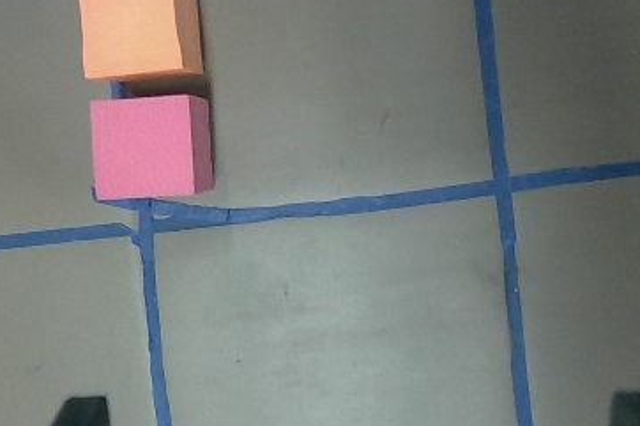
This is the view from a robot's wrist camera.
What left/right and up/down correction puts the orange block dead ahead of the jaws?
[A] right by 11.2 centimetres, down by 8.1 centimetres
[B] left by 11.2 centimetres, down by 8.1 centimetres
[C] left by 11.2 centimetres, up by 8.1 centimetres
[D] right by 11.2 centimetres, up by 8.1 centimetres
[C]
how far forward must the claw go to be level with the orange block
[A] 16.4 centimetres
[B] 69.1 centimetres
[C] 141.8 centimetres
[D] 33.7 centimetres
[D]
